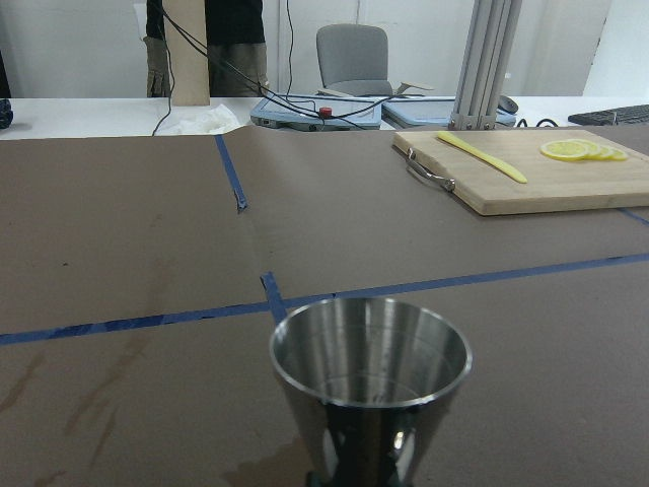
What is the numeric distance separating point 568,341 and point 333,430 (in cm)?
22.5

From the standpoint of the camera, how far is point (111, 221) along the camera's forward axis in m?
0.421

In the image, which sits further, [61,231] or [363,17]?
[363,17]

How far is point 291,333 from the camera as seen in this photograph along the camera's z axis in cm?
19.5

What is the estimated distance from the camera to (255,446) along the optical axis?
229mm

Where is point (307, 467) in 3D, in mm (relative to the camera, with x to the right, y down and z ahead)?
(-8, 104, 221)

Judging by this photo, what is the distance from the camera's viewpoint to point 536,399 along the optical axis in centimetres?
26.7

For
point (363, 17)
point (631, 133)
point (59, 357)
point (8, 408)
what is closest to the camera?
point (8, 408)

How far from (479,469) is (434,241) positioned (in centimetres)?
22.9

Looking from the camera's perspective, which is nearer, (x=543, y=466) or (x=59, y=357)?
(x=543, y=466)

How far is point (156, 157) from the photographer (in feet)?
1.869

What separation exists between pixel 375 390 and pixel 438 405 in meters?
0.052

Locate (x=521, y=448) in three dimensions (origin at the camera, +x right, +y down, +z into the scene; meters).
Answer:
(0.099, 0.102, 0.237)

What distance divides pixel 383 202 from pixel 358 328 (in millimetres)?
299

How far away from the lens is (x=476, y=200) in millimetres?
482

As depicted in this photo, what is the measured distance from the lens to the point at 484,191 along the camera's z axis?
48.9 centimetres

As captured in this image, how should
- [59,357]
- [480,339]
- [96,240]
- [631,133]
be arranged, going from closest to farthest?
1. [59,357]
2. [480,339]
3. [96,240]
4. [631,133]

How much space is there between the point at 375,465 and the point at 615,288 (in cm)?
30.7

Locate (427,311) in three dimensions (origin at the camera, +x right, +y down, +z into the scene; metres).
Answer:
(0.044, 0.028, 0.203)

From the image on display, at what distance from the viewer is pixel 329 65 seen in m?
2.136

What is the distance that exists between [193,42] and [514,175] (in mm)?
904

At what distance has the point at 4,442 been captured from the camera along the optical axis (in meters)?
0.222

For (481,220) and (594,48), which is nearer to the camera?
(481,220)
